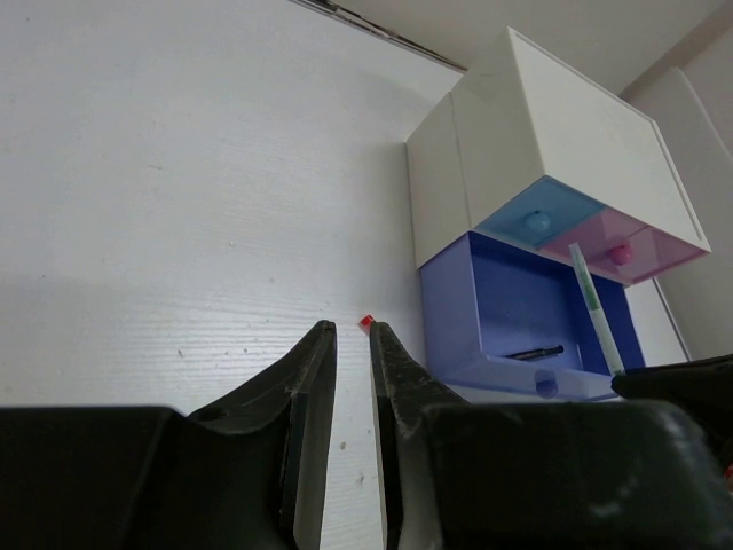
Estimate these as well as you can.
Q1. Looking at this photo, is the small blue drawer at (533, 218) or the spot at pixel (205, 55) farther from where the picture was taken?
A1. spot at pixel (205, 55)

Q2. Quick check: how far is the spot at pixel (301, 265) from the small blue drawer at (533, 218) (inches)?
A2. 7.5

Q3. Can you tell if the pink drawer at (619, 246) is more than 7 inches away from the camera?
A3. Yep

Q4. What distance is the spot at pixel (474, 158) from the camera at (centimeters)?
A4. 39.0

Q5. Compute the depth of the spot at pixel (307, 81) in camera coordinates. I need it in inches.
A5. 18.6

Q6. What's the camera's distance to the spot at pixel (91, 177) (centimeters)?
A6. 31.2

